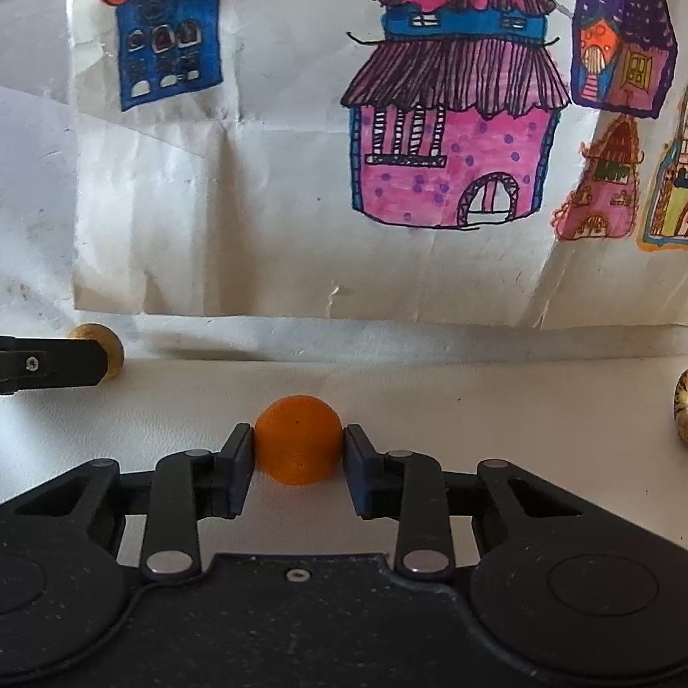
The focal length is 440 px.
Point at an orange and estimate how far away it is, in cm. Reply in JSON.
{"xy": [304, 459], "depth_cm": 12.6}
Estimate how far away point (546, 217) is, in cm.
21.1
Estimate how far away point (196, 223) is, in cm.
21.2
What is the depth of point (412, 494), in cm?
7.8
